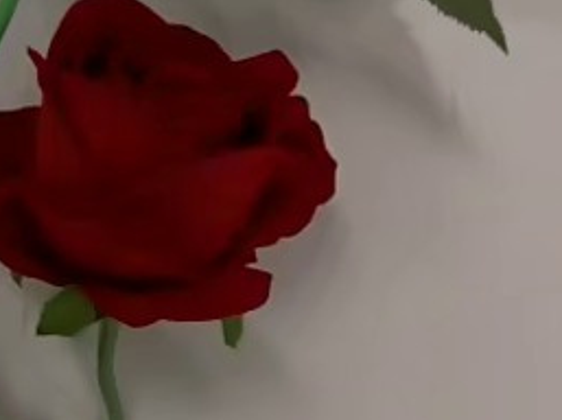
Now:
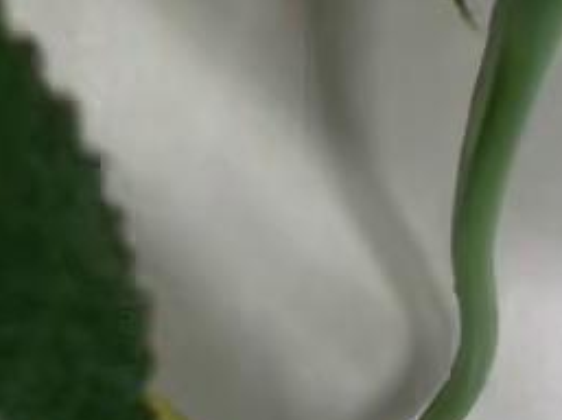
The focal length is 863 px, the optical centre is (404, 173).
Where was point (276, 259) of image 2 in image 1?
[55, 385]
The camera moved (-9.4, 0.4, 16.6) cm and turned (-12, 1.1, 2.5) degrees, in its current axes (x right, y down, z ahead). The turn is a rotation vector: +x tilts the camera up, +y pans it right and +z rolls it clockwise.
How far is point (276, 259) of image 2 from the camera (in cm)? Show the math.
In image 1: (55, 385)
Lens distortion: small
With the camera's turn undone = (55, 385) rotated by (12, -1.1, -2.5) degrees = (52, 216)
Parallax in x = 52 - 276 = -224 px
Pixels from centre = 52 - 404 = -352 px
Depth = (focal length * move right - pixels from centre * move ahead) / parallax = (863 * (-9.4) - (-352) * 16.6) / (-224) = (-8112.2 - (-5843.2)) / (-224) = -2269 / (-224) = 10.1 cm
